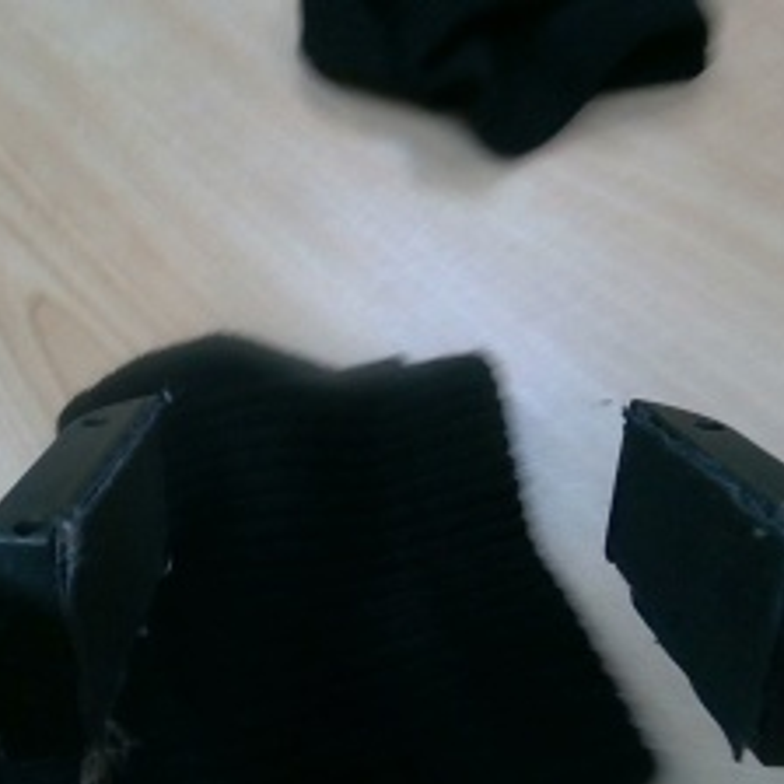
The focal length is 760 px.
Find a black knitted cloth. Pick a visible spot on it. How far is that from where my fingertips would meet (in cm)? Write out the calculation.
Where the fingertips would meet: at (374, 463), depth ≈ 11.2 cm
Black knitted cloth: at (509, 61), depth ≈ 16.6 cm
Ahead = object depth - fingertip depth = 16.6 - 11.2 = 5.4 cm
Right of the fingertips ≈ 3.4 cm
Down from the fingertips ≈ -8.5 cm
Straight-line distance = sqrt(ahead^2 + right^2 + down^2) = sqrt(5.4^2 + 3.4^2 + (-8.5)^2) = 10.6 cm
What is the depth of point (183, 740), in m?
0.10
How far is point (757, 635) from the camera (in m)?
0.07
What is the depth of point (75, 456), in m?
0.08
